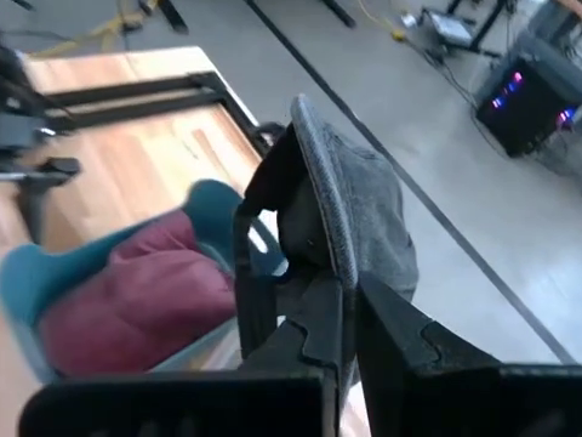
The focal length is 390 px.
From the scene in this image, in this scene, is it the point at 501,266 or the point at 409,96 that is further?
the point at 409,96

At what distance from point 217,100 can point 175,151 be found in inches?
6.79

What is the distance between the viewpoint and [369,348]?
0.081 metres

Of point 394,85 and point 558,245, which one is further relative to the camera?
point 394,85

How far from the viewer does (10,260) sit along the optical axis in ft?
1.291

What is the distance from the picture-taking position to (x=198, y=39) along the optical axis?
105.68 inches

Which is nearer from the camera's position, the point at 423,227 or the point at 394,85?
the point at 423,227

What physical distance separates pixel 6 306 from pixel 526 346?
2123 mm

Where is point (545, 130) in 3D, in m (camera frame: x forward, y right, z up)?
(2.609, 1.758, 0.609)

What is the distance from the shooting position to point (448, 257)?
6.789 ft

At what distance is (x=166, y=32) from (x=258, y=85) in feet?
2.360

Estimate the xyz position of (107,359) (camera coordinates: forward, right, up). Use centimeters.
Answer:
(42.7, -19.5, -15.1)

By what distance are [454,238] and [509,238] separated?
41.0 cm

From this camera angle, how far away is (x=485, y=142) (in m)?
2.863

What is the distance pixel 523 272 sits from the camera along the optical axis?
7.024 ft

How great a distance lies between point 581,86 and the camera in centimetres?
254.1

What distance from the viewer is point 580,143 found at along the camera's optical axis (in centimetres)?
289.8

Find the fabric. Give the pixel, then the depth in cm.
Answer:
(376, 219), 12.7 cm
